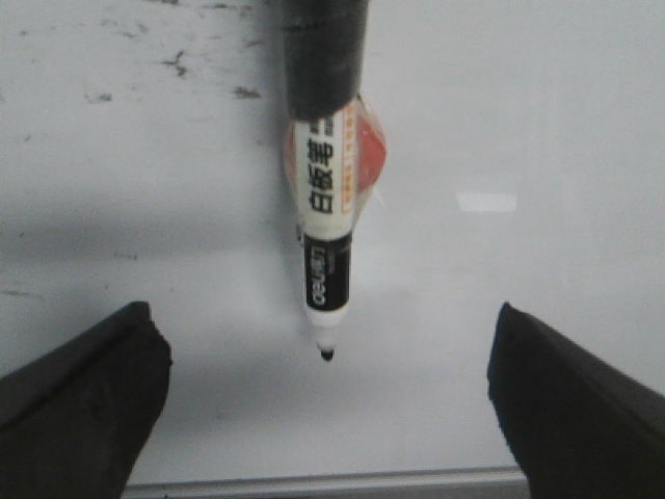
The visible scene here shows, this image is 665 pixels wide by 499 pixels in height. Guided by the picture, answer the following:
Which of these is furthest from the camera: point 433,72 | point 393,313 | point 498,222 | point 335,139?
point 393,313

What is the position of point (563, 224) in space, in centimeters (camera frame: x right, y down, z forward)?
(8.1, -0.1, 18.0)

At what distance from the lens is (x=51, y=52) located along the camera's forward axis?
0.442ft

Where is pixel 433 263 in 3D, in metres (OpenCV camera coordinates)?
(0.037, 0.014, 0.190)

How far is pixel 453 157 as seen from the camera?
161 mm

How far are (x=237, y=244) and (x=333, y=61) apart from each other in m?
0.089

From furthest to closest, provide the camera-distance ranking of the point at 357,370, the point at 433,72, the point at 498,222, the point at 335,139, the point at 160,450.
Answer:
the point at 160,450 > the point at 357,370 > the point at 498,222 > the point at 433,72 > the point at 335,139

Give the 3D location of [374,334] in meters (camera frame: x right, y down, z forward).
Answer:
(0.017, 0.045, 0.215)

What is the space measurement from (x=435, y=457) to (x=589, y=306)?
12.7 cm

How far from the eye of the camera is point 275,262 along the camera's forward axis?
187 millimetres

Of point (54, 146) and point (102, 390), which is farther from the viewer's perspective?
point (54, 146)

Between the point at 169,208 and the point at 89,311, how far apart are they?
0.206 feet

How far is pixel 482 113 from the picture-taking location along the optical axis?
0.153 metres

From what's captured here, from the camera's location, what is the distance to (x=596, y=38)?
14.0 cm

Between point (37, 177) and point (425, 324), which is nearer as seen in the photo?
point (37, 177)

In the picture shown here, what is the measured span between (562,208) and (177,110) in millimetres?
129

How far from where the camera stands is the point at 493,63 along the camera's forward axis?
14.3 cm

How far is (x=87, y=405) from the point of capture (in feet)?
0.254

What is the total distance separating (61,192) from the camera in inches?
6.36

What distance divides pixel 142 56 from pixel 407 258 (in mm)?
110

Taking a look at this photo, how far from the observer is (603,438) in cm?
7.3

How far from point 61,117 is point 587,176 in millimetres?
162

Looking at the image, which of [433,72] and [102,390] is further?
[433,72]
